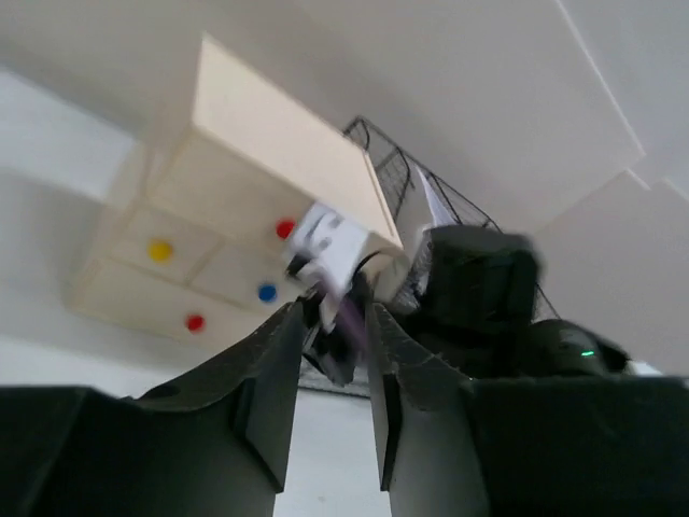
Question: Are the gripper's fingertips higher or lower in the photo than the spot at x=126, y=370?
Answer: higher

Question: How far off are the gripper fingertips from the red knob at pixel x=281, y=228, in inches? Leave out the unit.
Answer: 9.0

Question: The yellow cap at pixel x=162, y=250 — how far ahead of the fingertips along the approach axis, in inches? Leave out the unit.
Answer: 6.1

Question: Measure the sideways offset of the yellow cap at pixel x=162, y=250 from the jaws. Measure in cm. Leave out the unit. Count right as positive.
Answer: -15.3

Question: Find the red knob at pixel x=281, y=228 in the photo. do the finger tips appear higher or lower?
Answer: lower

